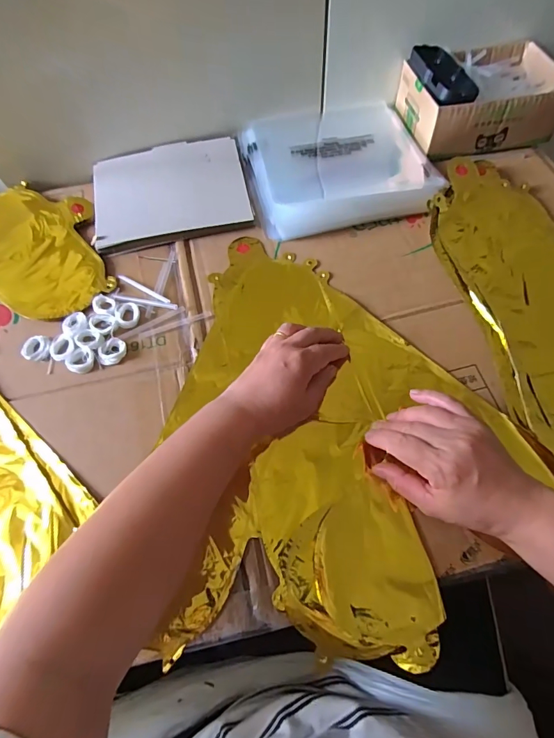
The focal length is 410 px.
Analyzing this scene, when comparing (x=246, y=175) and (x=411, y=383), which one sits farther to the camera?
(x=246, y=175)

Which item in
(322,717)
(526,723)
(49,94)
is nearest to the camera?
(322,717)

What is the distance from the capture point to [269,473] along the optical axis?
376 mm

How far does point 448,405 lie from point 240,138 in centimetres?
47.8

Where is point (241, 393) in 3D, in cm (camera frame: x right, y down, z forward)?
(-3.0, 2.1, 35.1)

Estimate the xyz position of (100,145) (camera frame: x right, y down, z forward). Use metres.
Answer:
(-0.253, -0.320, 0.589)

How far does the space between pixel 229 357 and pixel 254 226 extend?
0.19 metres

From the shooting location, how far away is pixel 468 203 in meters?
0.51

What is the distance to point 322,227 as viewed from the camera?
20.34 inches

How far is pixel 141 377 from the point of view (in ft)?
1.41

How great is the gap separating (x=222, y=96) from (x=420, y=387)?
1.665 ft

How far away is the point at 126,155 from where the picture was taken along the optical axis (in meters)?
0.60

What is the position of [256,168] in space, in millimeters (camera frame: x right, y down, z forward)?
(-28, -271, 556)

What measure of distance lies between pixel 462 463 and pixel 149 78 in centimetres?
62.0

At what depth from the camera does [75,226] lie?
21.01 inches

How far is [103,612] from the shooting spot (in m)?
0.21

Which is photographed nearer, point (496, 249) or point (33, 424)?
point (33, 424)

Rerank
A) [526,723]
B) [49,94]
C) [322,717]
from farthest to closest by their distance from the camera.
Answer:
[49,94], [526,723], [322,717]

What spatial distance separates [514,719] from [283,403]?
0.38 metres

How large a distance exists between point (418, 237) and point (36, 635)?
0.51m

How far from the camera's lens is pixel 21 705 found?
7.11 inches

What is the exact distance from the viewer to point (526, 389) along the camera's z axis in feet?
1.32

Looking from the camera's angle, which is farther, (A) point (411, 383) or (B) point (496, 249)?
(B) point (496, 249)
